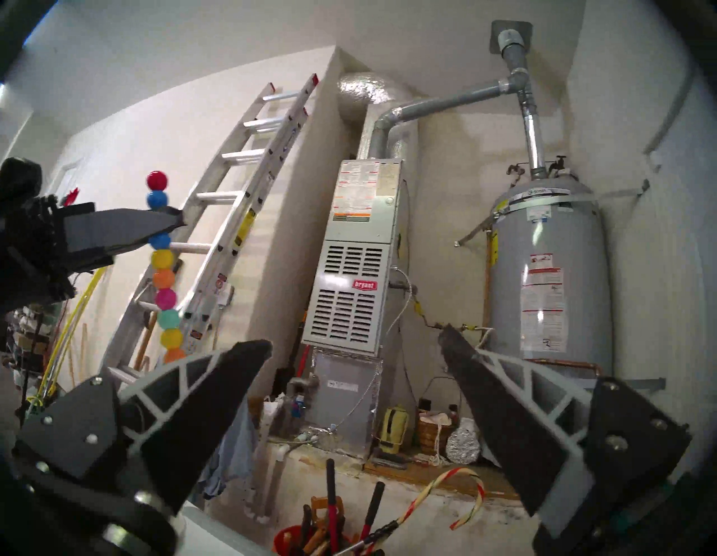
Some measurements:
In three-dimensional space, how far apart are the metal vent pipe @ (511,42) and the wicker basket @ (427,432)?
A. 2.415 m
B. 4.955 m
A
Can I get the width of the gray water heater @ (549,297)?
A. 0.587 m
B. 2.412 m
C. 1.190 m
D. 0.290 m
A
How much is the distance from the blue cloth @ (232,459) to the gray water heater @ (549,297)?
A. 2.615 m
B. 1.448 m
B
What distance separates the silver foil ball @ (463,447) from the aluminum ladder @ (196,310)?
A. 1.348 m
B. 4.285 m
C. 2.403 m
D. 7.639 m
A
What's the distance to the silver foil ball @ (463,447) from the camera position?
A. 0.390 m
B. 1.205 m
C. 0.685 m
B
